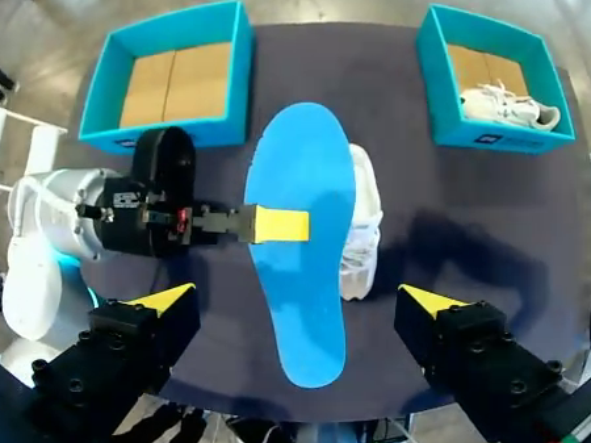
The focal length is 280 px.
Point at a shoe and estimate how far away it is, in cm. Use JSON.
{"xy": [363, 241], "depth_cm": 42.5}
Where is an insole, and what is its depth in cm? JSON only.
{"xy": [301, 167], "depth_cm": 21.8}
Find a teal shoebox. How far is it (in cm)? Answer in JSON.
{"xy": [447, 24], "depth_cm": 51.0}
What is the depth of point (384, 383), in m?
0.48
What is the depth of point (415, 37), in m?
0.60
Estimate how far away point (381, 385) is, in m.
0.48
